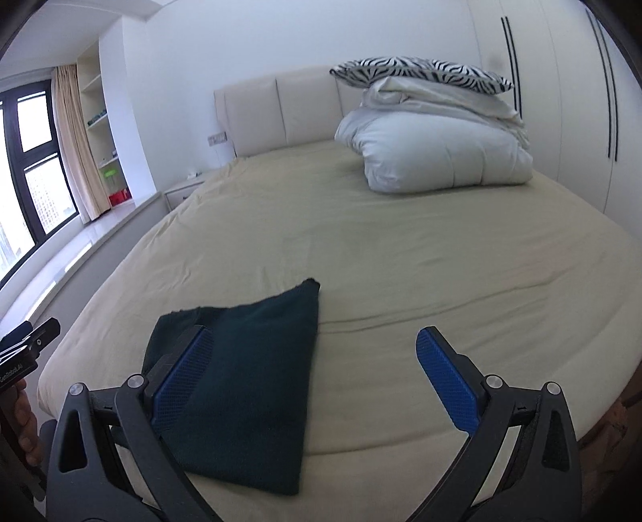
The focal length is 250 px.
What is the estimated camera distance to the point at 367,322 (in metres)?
0.32

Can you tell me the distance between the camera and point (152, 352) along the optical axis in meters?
0.30

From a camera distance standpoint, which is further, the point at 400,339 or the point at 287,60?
the point at 287,60

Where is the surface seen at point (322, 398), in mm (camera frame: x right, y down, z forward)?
(11, 153, 237)

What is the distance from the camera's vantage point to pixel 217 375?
270mm

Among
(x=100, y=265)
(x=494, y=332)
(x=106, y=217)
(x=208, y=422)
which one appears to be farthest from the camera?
(x=106, y=217)

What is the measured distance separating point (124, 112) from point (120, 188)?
77.9 cm

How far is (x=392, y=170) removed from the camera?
68.5cm

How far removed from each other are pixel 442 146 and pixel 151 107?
219.0 centimetres

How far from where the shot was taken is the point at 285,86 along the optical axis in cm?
153.4

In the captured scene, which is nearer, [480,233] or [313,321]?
[313,321]

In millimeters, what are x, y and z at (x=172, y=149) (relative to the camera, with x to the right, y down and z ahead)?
(-1249, -957, 1799)

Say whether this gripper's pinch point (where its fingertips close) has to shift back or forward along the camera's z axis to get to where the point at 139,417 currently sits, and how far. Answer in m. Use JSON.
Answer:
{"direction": "back", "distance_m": 0.083}

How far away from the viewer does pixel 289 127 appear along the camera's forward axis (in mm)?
1670

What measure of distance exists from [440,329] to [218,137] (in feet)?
7.20

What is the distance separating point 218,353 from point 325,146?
1.69 meters

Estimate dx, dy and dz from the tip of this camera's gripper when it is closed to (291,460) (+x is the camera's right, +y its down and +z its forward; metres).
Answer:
(-0.021, 0.157, 0.046)

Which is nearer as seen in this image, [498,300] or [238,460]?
[238,460]

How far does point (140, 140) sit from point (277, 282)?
201.9 centimetres

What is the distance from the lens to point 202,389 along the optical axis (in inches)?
9.90

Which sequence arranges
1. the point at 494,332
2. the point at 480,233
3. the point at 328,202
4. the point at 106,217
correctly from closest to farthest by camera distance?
the point at 494,332 → the point at 480,233 → the point at 328,202 → the point at 106,217

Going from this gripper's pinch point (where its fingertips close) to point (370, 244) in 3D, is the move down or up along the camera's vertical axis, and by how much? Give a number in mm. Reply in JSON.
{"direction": "up", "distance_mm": 62}

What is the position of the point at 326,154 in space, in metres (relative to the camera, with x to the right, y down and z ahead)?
(0.090, -0.659, 1.507)

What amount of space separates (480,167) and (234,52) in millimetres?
2057

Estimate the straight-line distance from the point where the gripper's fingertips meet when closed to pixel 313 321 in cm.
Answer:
21.3

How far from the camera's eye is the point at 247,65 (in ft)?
5.11

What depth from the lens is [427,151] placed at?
2.036 feet
